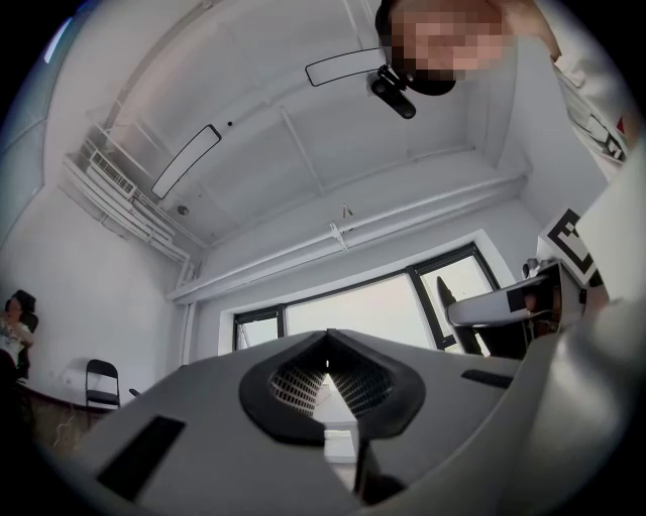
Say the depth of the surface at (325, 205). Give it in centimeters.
about 204.0 centimeters

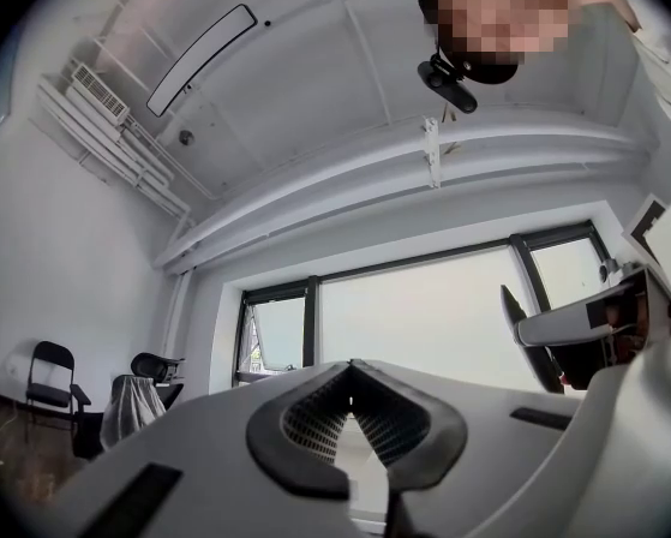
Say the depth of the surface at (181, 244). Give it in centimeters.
about 144.6 centimeters

